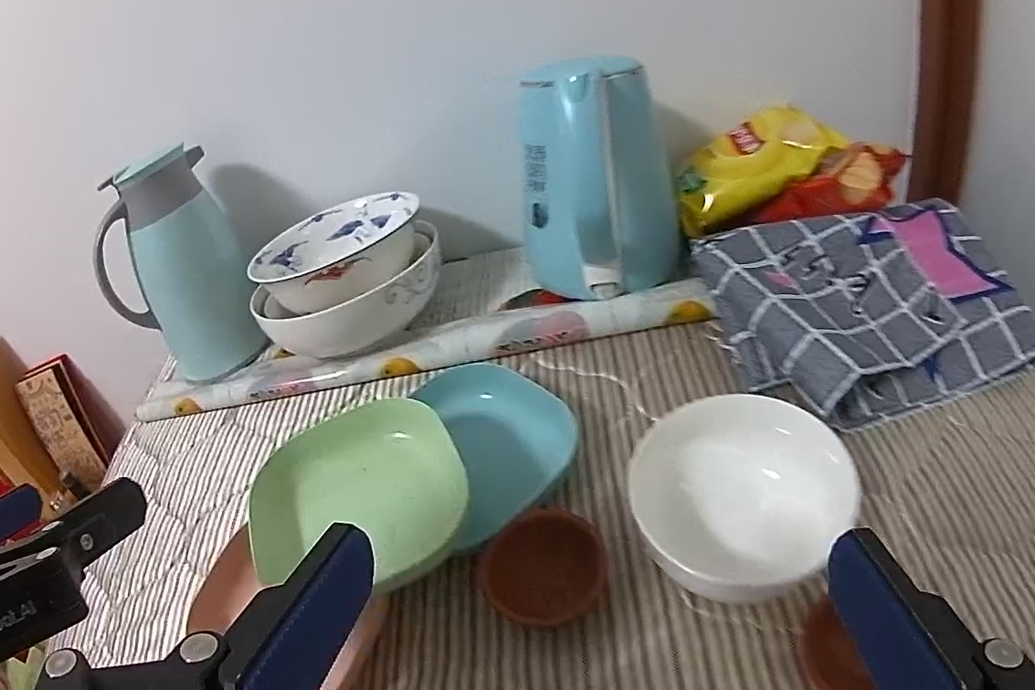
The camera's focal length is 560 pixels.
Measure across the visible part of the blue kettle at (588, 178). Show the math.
Real span ~ 12.5 cm
Opposite edges: (524, 188), (668, 167)
Apparent span = sqrt((668 - 524)**2 + (188 - 167)**2) = 146 px
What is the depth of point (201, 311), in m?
0.455
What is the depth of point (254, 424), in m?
0.443
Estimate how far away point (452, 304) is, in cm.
53.8
